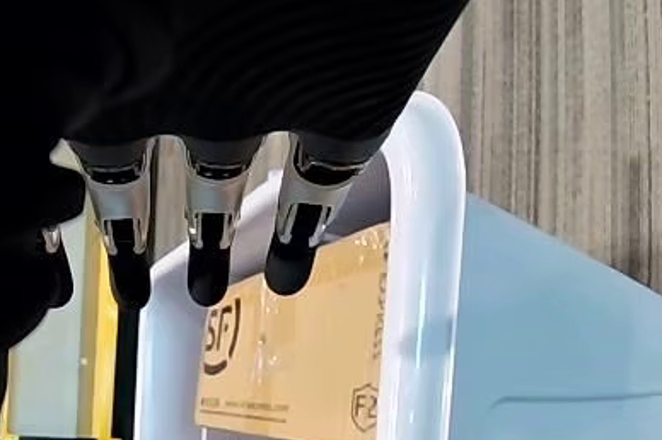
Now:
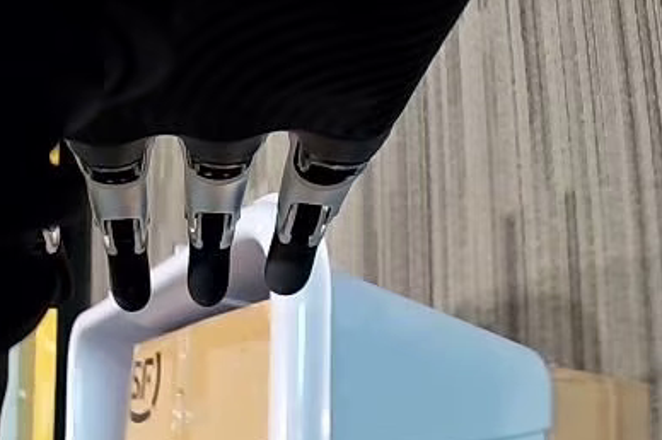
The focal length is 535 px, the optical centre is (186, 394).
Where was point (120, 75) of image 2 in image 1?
on the gripper
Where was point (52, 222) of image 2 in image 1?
on the gripper
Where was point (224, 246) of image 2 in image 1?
on the gripper
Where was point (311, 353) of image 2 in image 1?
[439, 272]
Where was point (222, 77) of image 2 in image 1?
on the gripper
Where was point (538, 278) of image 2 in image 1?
out of view
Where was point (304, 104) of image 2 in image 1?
on the gripper
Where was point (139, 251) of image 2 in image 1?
on the gripper
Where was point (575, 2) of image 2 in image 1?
out of view
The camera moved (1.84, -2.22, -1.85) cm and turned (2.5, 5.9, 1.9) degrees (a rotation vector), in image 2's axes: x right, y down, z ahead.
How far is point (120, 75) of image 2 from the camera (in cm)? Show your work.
Same point in image 1: it moves with the camera, so can't triangulate
Depth ≈ 6.2 cm
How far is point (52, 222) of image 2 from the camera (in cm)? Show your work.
Same point in image 1: it moves with the camera, so can't triangulate
Depth ≈ 6.4 cm
